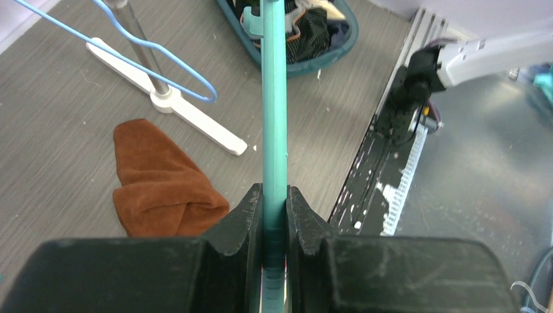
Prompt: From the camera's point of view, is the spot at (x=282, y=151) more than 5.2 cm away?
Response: yes

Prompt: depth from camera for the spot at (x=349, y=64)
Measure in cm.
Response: 66.3

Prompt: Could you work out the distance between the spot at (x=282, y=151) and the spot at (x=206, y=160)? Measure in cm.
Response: 43.8

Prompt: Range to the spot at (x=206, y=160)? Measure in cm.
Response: 53.9

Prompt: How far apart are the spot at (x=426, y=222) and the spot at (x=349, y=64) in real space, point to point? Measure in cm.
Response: 38.9

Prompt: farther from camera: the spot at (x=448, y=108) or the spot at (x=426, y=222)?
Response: spot at (x=448, y=108)

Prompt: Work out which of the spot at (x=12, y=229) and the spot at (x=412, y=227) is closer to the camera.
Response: spot at (x=12, y=229)

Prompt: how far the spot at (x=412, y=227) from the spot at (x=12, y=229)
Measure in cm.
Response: 71.1

